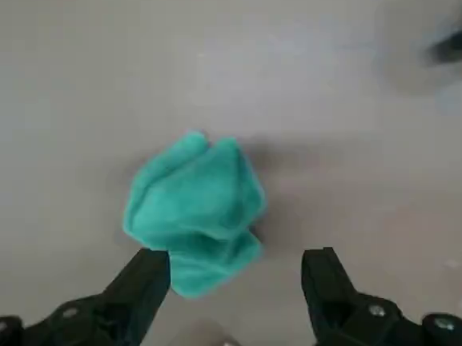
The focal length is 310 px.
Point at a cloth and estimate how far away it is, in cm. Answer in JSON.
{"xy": [197, 198], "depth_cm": 26.6}
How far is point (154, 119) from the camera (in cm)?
29.8
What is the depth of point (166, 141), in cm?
30.1
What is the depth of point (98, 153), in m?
0.302
